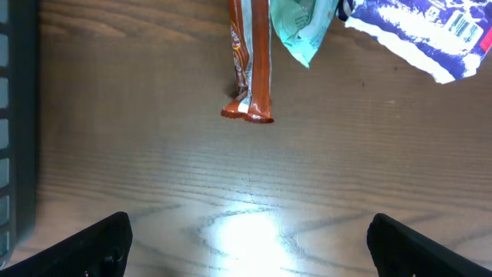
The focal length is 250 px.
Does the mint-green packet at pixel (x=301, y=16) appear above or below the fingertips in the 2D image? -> Above
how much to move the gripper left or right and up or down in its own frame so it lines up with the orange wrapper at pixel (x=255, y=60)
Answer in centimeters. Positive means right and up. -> 0.7, 3.8
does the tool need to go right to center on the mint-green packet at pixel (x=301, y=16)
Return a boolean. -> True
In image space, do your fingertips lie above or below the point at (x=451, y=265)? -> Above
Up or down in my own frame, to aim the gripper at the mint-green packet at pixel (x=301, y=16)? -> up
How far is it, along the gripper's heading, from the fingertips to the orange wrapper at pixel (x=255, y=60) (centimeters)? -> 15.6
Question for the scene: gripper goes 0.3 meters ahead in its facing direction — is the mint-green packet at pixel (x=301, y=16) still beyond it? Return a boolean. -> False
